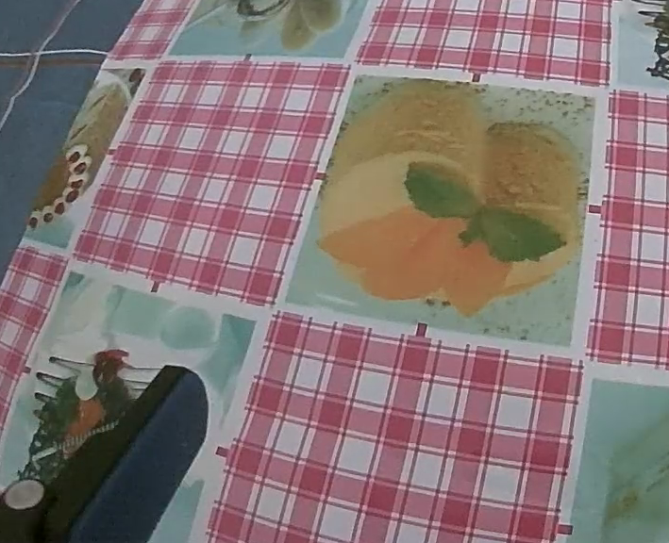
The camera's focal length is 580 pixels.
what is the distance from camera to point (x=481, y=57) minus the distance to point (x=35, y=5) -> -0.146 meters.
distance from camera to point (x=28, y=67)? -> 0.368 meters.
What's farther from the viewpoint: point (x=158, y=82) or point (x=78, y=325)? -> Point (x=158, y=82).
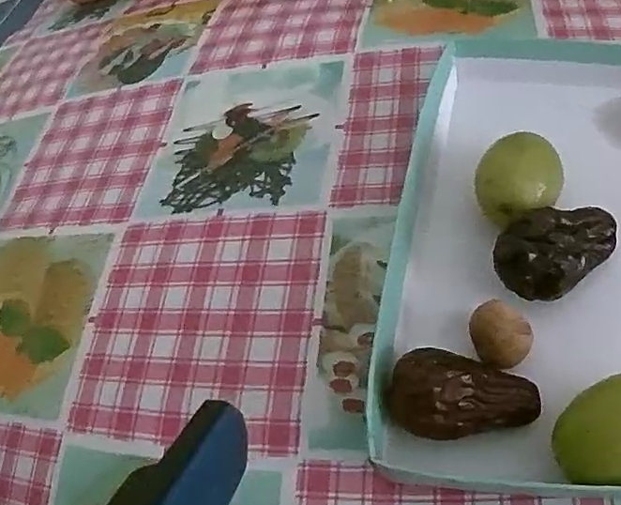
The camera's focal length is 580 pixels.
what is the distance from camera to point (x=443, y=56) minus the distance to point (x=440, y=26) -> -0.061 meters.
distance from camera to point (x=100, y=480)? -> 0.245 meters.
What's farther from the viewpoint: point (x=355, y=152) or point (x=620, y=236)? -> Point (x=355, y=152).
